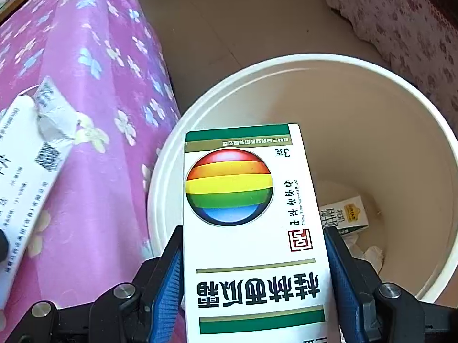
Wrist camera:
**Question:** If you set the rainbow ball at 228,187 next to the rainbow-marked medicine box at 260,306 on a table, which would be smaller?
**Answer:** The rainbow ball.

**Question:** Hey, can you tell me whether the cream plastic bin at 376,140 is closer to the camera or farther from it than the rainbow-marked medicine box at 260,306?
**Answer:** Farther.

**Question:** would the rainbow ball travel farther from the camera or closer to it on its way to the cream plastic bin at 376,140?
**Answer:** Farther.

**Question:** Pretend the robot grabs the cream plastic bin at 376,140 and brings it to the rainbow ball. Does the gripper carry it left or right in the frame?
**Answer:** Left.

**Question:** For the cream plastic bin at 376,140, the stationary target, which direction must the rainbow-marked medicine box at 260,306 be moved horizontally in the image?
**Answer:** Right.

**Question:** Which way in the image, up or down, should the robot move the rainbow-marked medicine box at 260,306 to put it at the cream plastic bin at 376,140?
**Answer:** Up.

